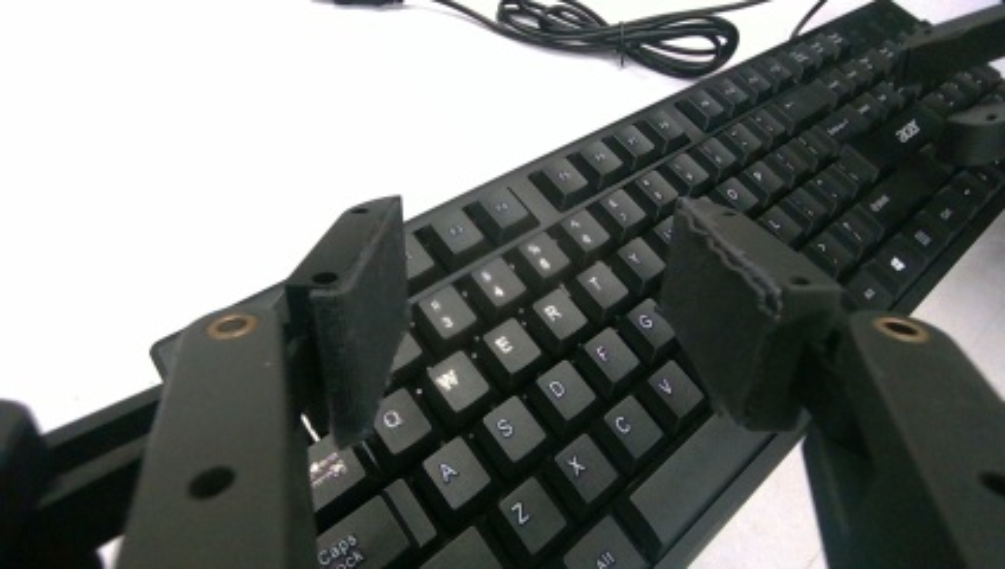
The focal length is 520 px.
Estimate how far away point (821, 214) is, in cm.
20.1
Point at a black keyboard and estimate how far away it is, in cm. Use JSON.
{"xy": [553, 456], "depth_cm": 13.6}
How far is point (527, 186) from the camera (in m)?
0.184
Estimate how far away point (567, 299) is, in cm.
16.0
